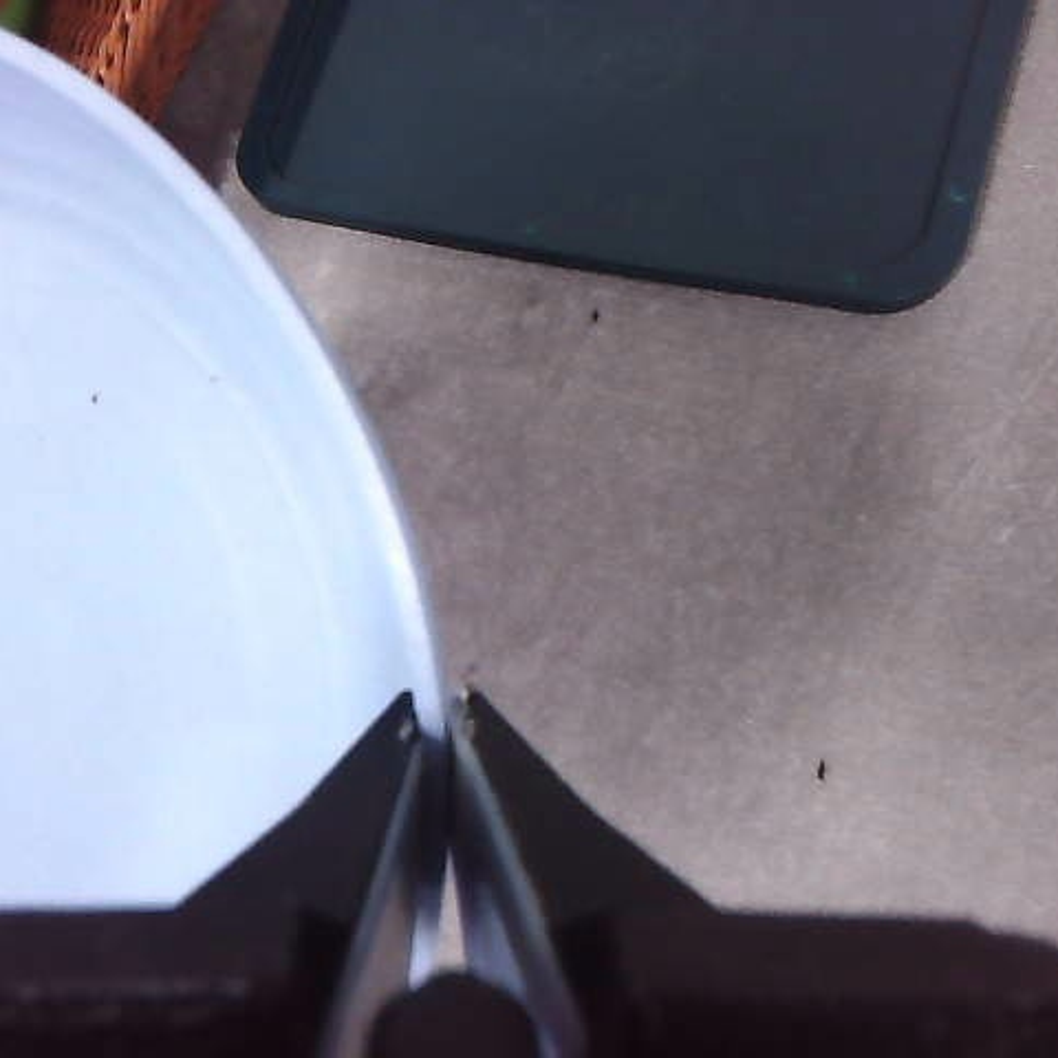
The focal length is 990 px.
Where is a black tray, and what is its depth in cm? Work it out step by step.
Position in the image: (785, 148)
Edge pixels: (239, 155), (988, 155)
Span in the image = 988 − 239 = 749 px
Actual span ≈ 27.1 cm
Distance = focal length × actual span ÷ span in the image = 990 × 27.1 ÷ 749 = 35.8 cm
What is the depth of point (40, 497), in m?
0.17
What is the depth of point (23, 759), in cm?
18.0
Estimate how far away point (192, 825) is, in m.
0.17
